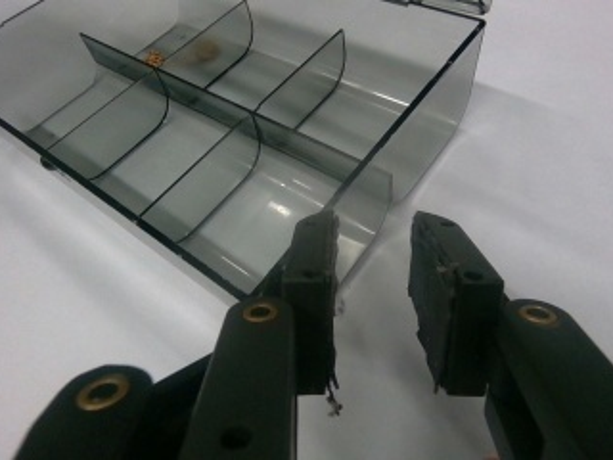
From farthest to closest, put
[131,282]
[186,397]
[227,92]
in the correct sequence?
1. [227,92]
2. [131,282]
3. [186,397]

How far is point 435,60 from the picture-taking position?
0.161 m

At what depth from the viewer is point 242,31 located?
0.212 m

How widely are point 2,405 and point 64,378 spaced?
0.020m

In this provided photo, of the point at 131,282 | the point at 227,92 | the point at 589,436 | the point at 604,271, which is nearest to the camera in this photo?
the point at 589,436

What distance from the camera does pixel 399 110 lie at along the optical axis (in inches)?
7.13

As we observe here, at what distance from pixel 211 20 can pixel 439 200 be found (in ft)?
0.549

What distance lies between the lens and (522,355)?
0.059 m

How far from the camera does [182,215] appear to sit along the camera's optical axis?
155 millimetres

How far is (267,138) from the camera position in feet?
0.540

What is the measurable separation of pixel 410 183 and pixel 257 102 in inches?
3.48

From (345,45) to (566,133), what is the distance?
0.332ft

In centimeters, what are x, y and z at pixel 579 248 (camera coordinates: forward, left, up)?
(13.6, -9.3, -0.6)

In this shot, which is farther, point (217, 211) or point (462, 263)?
point (217, 211)

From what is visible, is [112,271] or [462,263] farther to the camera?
[112,271]

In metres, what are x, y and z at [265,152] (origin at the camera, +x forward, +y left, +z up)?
(0.171, 0.016, 0.032)

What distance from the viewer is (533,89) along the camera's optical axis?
7.00 inches

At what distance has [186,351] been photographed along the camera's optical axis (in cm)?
14.0

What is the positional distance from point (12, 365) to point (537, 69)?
242mm

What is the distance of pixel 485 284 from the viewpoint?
68 millimetres

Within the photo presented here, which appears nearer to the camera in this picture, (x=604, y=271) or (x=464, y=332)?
(x=464, y=332)

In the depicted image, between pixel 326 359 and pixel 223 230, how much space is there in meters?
0.098

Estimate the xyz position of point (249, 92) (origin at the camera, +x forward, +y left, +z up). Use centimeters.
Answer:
(20.4, 2.7, 6.7)
